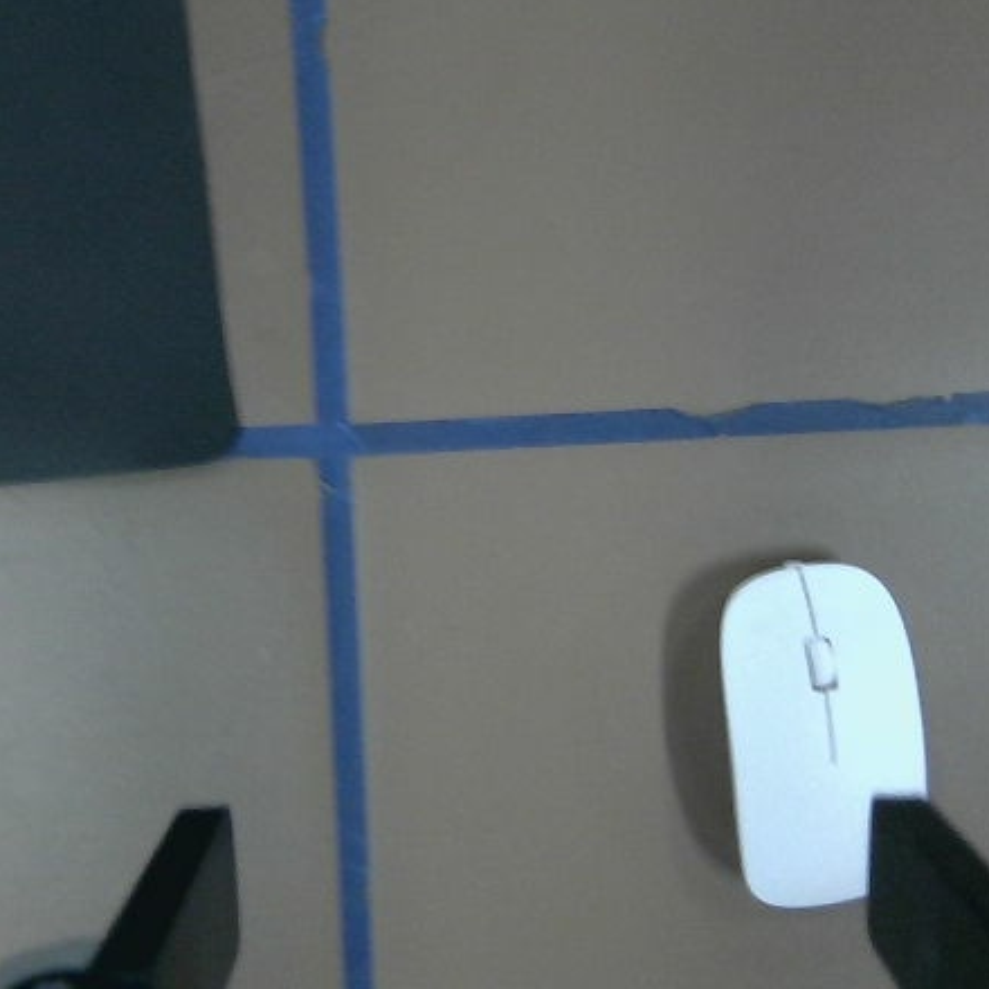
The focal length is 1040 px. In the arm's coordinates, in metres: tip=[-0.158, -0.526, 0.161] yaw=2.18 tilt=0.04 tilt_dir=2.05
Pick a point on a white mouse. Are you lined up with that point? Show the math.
White mouse: pixel (819, 679)
Going straight down, the gripper lands at: (490, 586)
Gap right in the picture ≈ 0.094 m
Gap up in the picture ≈ -0.025 m
Picture right, in the arm's axes = (cos(yaw), sin(yaw)) = (cos(2.18), sin(2.18)) = (-0.572, 0.820)
Picture up, in the arm's axes = (-sin(yaw), cos(yaw)) = (-0.820, -0.572)
Move = gap right × picture right + gap up × picture up = 0.094 × (-0.572, 0.820) + (-0.025) × (-0.820, -0.572) = (-0.033, 0.091) m
Target = tip + move = (-0.158, -0.526) + (-0.033, 0.091) = (-0.191, -0.435) m
Distance to move = √((-0.033)² + 0.091²) = 0.097 m
Lined up (within 0.02 m)? 0.097 ≥ 0.02, so no
